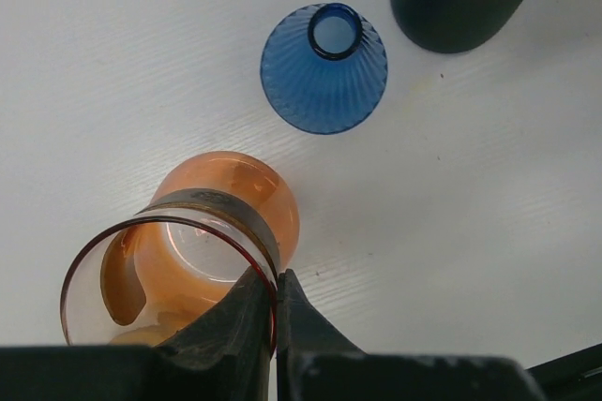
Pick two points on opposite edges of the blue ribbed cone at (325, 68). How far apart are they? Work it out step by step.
True size ≈ 9.4 cm
Opposite edges: (261, 68), (386, 68)
Size in the image = 386 - 261 = 125 px
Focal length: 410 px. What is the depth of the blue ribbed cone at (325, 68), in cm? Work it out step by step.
Distance = focal length × true size / size in the image = 410 × 9.4 / 125 = 30.8 cm
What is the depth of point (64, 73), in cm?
30.8
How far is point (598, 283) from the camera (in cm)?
32.3
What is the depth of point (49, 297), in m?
0.33
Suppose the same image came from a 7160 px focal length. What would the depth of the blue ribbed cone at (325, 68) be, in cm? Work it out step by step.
Distance = focal length × true size / size in the image = 7160 × 9.4 / 125 = 538.4 cm
